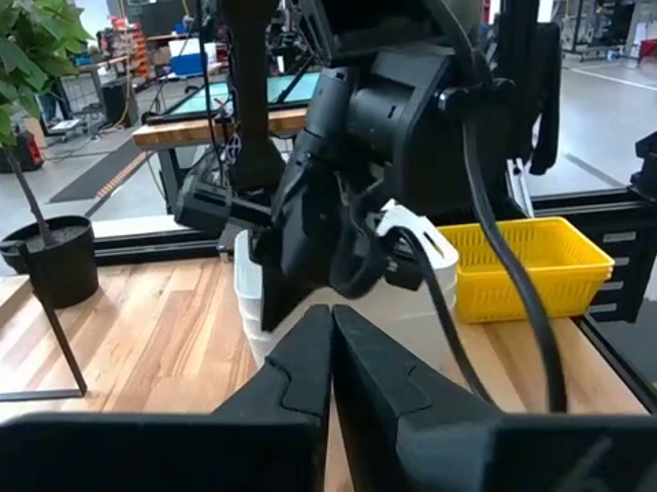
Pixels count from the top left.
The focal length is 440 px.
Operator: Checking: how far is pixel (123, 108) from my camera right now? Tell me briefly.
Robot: Around 4800 millimeters.
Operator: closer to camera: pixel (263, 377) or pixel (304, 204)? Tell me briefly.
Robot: That would be pixel (263, 377).
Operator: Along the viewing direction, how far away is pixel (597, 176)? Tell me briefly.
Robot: I'd say 2844 millimeters.
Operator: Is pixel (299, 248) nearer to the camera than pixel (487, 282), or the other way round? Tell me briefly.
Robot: Looks like pixel (299, 248).
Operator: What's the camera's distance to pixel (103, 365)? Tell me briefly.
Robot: Depth: 484 millimeters.
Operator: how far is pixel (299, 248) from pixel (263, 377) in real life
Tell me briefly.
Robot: My estimate is 227 millimeters.
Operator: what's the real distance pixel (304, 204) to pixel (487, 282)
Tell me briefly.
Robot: 257 millimeters or so.
